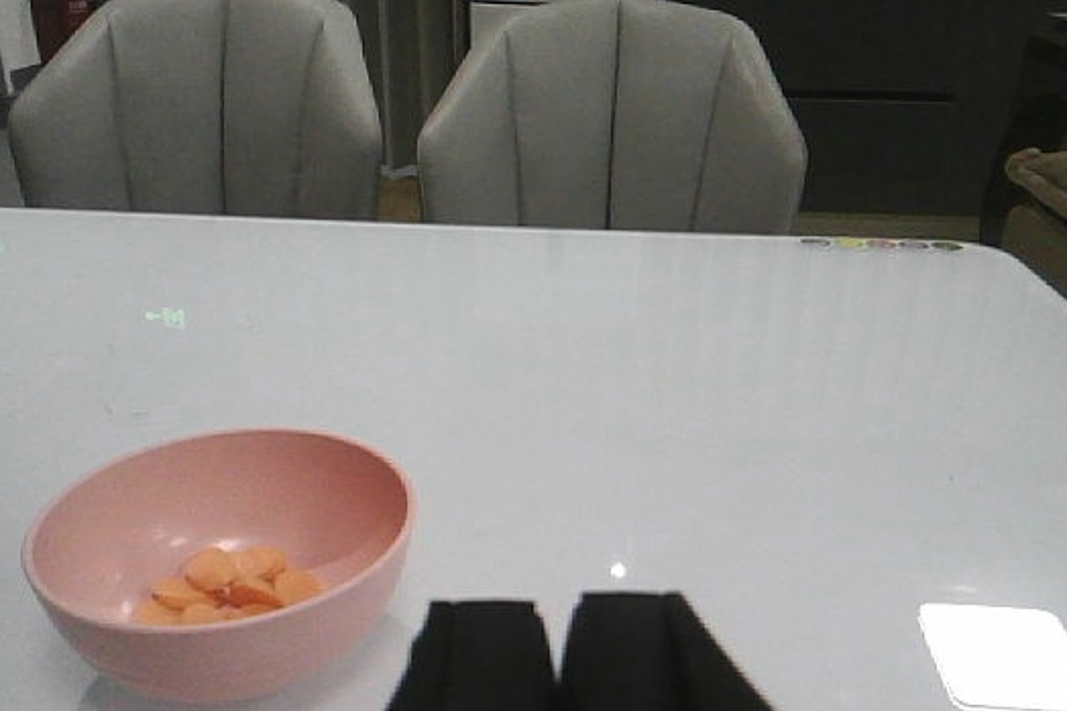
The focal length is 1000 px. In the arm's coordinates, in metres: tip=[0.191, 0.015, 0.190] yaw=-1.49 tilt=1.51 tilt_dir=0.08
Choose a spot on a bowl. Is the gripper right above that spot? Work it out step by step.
Bowl: pixel (310, 494)
Spot straight below the gripper: (559, 673)
Offset right in the picture ≈ -0.104 m
Offset up in the picture ≈ 0.277 m
Picture right, in the arm's axes = (cos(yaw), sin(yaw)) = (cos(-1.49), sin(-1.49)) = (0.081, -0.997)
Picture up, in the arm's axes = (-sin(yaw), cos(yaw)) = (0.997, 0.081)
Move = offset right × picture right + offset up × picture up = -0.104 × (0.081, -0.997) + 0.277 × (0.997, 0.081) = (0.268, 0.126) m
Goal = tip + move = (0.191, 0.015) + (0.268, 0.126) = (0.459, 0.141) m
Distance to move = √(0.268² + 0.126²) = 0.296 m
Lined up (within 0.02 m)? 0.296 ≥ 0.02, so no
